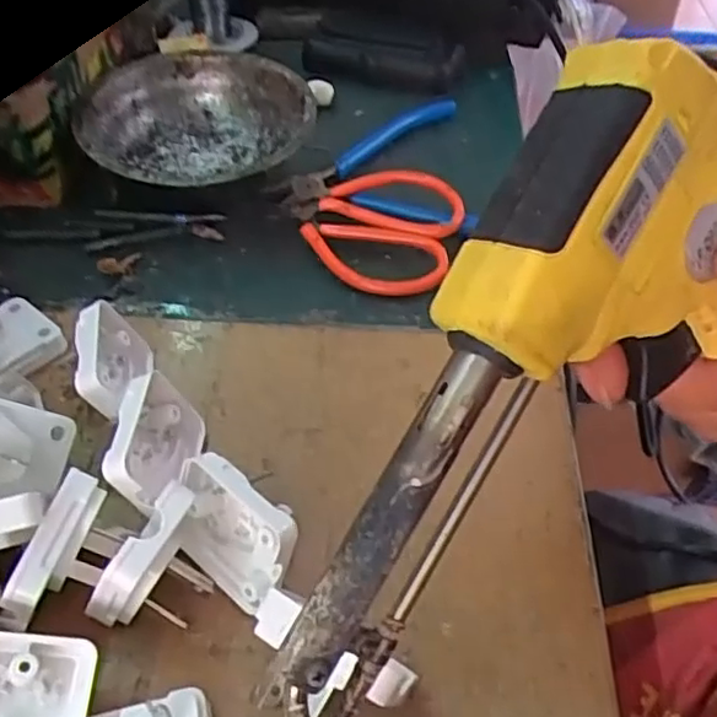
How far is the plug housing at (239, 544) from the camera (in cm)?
26.3
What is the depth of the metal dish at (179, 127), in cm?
43.8
